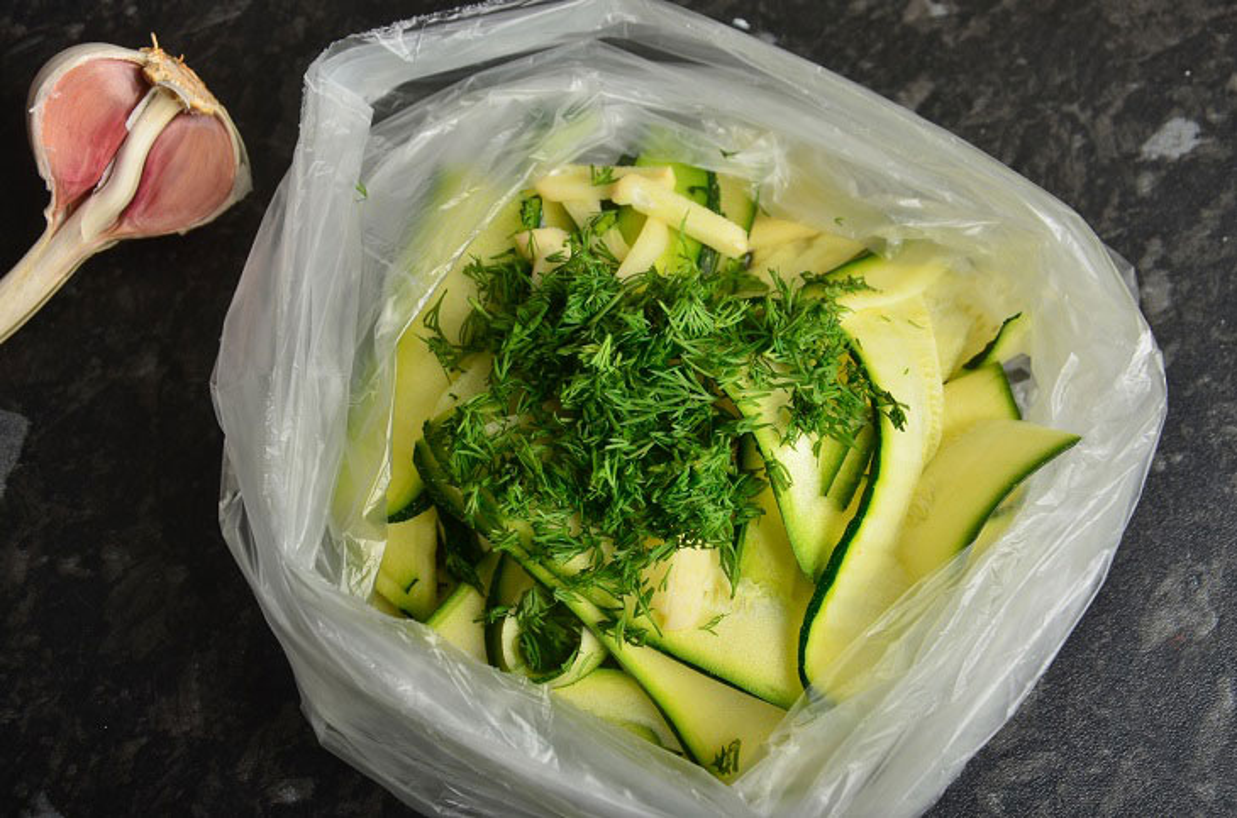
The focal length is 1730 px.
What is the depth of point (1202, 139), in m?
0.407
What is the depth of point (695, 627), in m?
0.340
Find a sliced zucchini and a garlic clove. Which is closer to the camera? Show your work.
Sliced zucchini: at (881, 498), depth ≈ 34.0 cm
Garlic clove: at (82, 117), depth ≈ 37.5 cm
Depths: 34.0 < 37.5
Answer: sliced zucchini
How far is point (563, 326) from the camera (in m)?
0.336
